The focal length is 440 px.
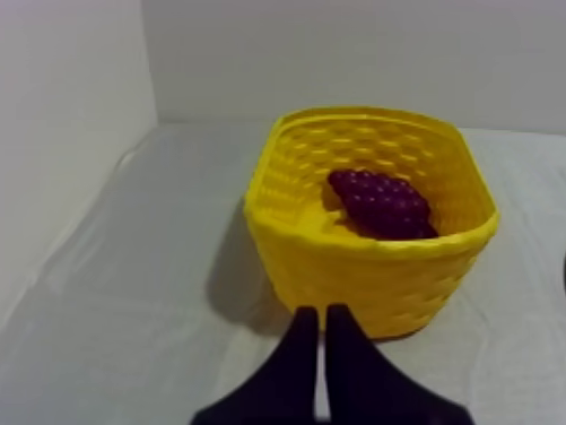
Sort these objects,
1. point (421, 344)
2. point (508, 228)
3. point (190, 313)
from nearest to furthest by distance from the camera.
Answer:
1. point (421, 344)
2. point (190, 313)
3. point (508, 228)

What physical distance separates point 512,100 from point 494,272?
14.50 inches

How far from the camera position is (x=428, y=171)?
0.431 metres

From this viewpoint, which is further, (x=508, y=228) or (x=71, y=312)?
(x=508, y=228)

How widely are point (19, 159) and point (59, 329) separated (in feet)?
0.601

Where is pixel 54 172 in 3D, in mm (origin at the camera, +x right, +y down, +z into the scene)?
(-271, -47, 466)

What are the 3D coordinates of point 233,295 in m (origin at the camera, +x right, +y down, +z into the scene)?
(-0.045, 0.074, 0.386)

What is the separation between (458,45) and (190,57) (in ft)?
1.383

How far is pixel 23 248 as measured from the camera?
41.2cm

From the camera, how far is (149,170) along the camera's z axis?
0.605 meters

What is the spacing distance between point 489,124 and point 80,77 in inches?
23.97

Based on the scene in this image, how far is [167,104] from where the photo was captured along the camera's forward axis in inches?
28.52

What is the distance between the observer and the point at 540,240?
1.325 feet

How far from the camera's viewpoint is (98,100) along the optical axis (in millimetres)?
549

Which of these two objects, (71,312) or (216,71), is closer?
(71,312)

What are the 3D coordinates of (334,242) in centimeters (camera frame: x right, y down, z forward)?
(3.1, 1.8, 26.2)

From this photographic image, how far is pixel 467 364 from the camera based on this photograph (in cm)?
30.0

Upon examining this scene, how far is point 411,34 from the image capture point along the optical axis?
1.937 ft

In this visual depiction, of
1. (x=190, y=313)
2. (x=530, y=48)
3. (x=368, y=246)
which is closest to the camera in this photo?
(x=368, y=246)

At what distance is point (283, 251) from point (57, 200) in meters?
0.329

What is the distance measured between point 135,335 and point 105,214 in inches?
8.55

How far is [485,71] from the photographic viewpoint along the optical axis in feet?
1.952

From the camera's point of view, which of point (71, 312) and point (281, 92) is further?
point (281, 92)
